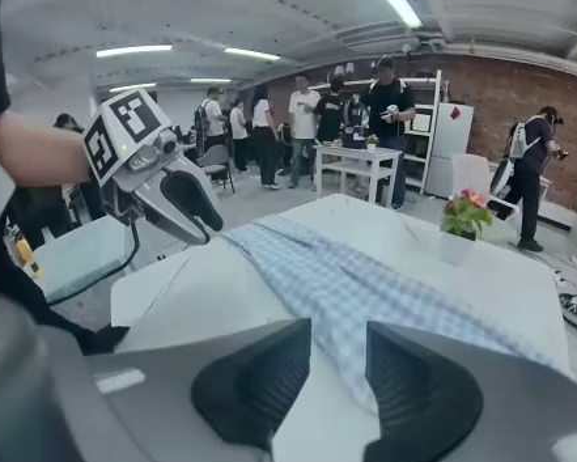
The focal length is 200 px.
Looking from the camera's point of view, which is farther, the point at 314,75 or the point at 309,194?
the point at 314,75

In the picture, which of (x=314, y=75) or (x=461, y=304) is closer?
(x=461, y=304)

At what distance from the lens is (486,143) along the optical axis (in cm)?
200.7

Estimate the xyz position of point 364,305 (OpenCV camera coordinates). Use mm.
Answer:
(105, 109, 258)

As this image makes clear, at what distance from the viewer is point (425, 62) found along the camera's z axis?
87.71 inches

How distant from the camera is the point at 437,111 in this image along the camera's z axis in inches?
81.98

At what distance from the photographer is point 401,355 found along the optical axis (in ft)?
0.211

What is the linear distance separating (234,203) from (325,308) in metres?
2.795

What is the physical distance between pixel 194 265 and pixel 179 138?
208.11 inches

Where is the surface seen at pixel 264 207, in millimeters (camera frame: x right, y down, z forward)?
(-318, -312, 2674)

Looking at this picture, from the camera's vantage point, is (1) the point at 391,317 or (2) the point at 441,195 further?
(2) the point at 441,195

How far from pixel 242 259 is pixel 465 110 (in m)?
3.367

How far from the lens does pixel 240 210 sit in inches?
105.66

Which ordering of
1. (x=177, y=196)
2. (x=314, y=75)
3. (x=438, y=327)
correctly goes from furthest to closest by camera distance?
(x=314, y=75)
(x=177, y=196)
(x=438, y=327)

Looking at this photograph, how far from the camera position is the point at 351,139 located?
174.5 cm

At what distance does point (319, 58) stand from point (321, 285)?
548.3cm

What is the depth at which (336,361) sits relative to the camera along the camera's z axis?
196mm

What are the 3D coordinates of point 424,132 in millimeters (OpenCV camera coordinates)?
(2045, -1572, 2370)

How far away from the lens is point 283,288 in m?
0.317

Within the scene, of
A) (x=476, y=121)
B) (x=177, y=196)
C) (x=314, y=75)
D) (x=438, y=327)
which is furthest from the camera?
(x=314, y=75)

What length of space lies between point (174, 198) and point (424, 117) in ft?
11.338

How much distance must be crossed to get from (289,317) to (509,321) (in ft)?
1.144

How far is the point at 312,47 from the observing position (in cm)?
345.6
